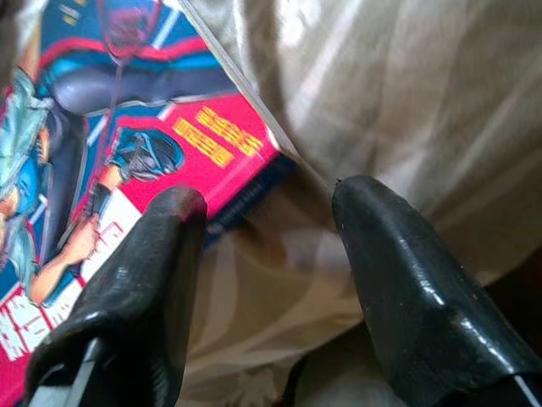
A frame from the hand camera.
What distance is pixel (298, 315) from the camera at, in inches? 4.4 inches
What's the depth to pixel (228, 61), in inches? 4.2 inches
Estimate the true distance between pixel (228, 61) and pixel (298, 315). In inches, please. 3.4 inches
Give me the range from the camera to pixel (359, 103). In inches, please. 3.7 inches
